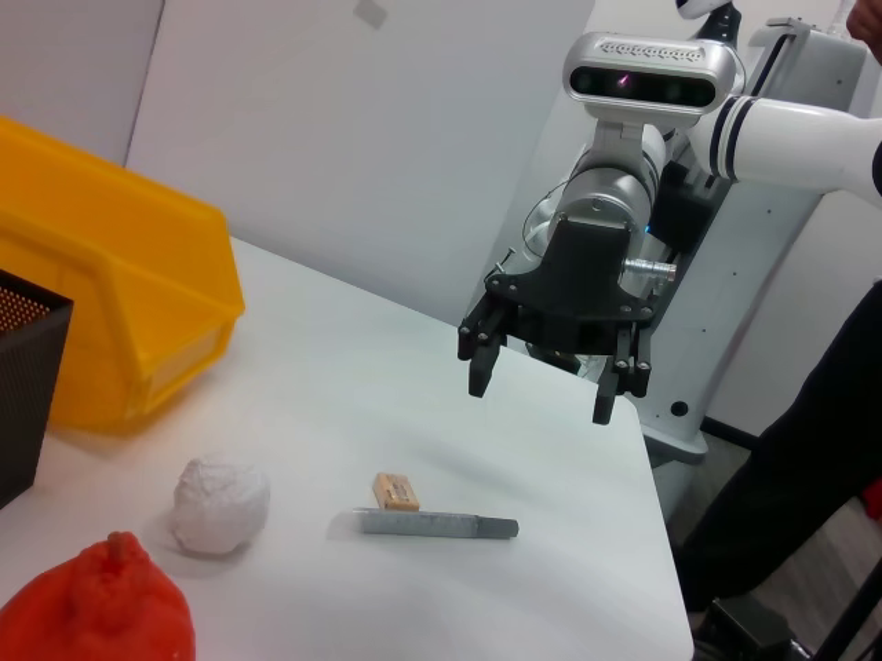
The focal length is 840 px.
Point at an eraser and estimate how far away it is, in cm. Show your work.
Position in the image: (396, 490)
Opposite edges: (373, 490), (413, 493)
Span in pixels = √((413 − 373)² + (493 − 490)²) = 40 px
Actual span ≈ 2.6 cm
Depth = focal length × actual span / span in pixels = 840 × 2.6 / 40 = 54.6 cm
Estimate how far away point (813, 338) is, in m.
2.797
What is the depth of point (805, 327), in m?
2.787
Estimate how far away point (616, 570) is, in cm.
56.8
